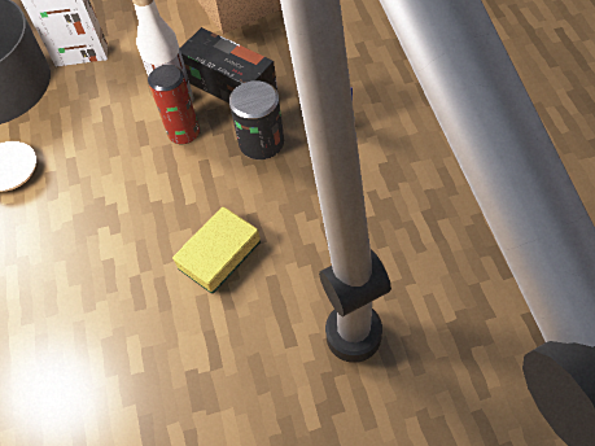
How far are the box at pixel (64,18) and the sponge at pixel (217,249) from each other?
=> about 19.5 inches
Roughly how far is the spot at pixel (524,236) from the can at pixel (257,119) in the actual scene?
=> about 28.0 inches
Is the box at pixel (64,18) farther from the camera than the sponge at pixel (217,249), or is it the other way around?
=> the box
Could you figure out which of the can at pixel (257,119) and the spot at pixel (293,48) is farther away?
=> the can at pixel (257,119)
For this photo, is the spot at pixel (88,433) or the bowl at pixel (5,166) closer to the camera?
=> the spot at pixel (88,433)
